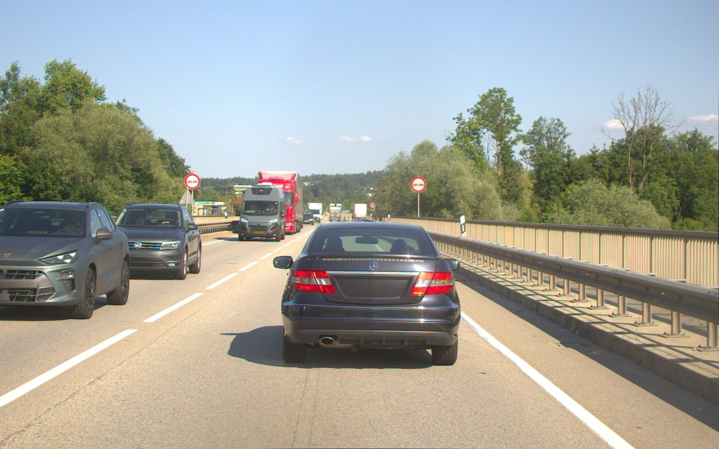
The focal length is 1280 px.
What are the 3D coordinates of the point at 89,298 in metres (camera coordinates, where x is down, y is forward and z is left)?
(1.02, 16.88, 3.52)

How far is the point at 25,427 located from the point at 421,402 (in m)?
3.25

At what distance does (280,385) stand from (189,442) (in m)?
2.83

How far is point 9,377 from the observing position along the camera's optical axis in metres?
11.6

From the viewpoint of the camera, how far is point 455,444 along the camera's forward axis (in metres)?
8.57

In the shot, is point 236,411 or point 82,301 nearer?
point 236,411

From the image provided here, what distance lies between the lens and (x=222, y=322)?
58.3 ft

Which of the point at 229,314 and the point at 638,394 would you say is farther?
the point at 229,314

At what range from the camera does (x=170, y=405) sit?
10143mm

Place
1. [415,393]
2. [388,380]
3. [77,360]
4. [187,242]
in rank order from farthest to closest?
[187,242] > [77,360] > [388,380] > [415,393]

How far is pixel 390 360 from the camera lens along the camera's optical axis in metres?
11.2

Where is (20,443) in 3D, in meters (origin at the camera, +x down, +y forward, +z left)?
(1.45, 8.40, 2.20)

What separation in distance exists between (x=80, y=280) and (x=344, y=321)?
22.2ft

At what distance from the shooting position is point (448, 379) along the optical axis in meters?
12.1

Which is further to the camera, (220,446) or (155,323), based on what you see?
(155,323)

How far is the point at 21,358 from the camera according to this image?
1310 centimetres

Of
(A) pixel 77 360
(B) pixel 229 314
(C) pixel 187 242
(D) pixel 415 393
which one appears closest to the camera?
(D) pixel 415 393

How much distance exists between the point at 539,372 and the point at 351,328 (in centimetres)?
247

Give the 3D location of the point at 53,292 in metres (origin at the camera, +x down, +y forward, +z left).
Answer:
(0.92, 16.54, 3.91)

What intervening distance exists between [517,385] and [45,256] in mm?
7564

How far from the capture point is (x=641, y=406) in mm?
10373

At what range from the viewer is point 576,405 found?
10.4 metres

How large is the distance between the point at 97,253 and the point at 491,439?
965 cm
